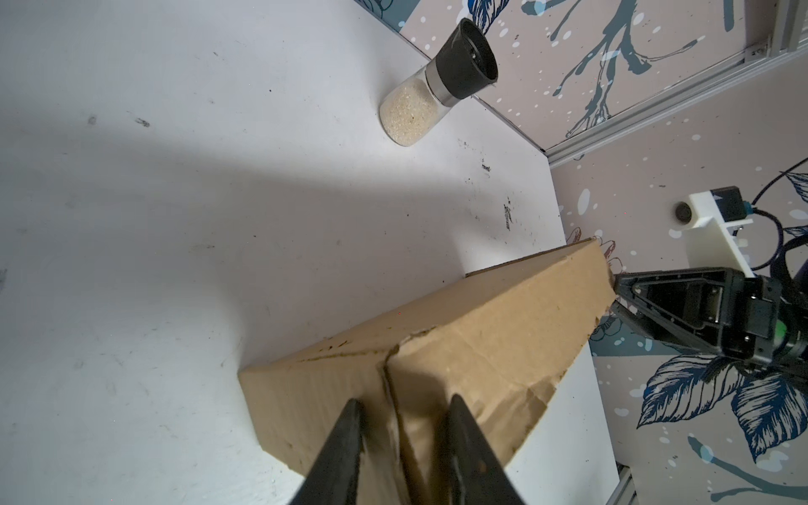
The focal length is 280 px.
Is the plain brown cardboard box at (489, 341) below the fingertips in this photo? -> No
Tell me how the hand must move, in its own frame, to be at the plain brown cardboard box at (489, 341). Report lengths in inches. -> Right: 1.4 inches / up: 0.2 inches / forward: 0.9 inches
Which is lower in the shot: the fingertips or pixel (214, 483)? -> Pixel (214, 483)
